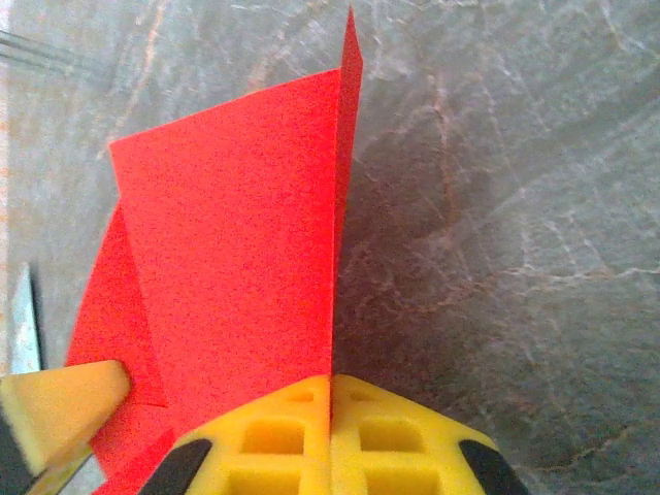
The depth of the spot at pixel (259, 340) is 12 cm.
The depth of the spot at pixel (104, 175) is 28 cm.
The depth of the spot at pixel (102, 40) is 29 cm.
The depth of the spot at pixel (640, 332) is 7 cm.
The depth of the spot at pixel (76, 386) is 15 cm.
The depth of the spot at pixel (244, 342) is 12 cm.
